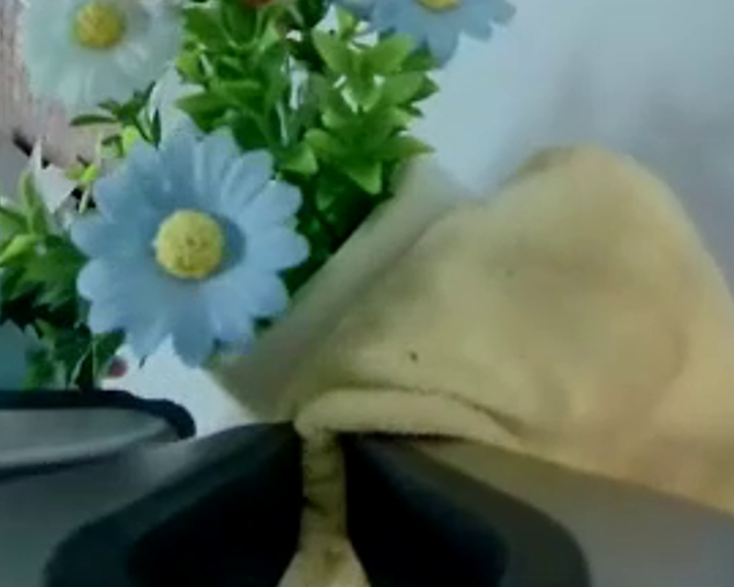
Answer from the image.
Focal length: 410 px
What is the distance between the camera and the point at column 4, row 440, in meters? Answer: The distance between the lens and the point at column 4, row 440 is 0.085m.
What is the distance between the camera and the point at column 12, row 457, in meters? Answer: The distance between the lens and the point at column 12, row 457 is 0.084m.
What is the distance between the camera and the point at column 113, row 531, in meters? Answer: The distance between the lens and the point at column 113, row 531 is 0.054m.
What is the distance between the camera and the point at column 140, row 413, in meters? Answer: The distance between the lens and the point at column 140, row 413 is 0.105m.
What is the distance between the camera and the point at column 110, row 481, in meters? Answer: The distance between the lens and the point at column 110, row 481 is 0.067m.
What is the distance between the camera and the point at column 77, row 416, in meters? Answer: The distance between the lens and the point at column 77, row 416 is 0.097m.
depth of the point at column 195, row 509
[meters] Answer: Seen from the camera, the point at column 195, row 509 lies at a depth of 0.066m.
What's the length of the vector from the point at column 195, row 509 to the point at column 77, row 416, in meters? Answer: The 3D distance between the point at column 195, row 509 and the point at column 77, row 416 comes to 0.058m.
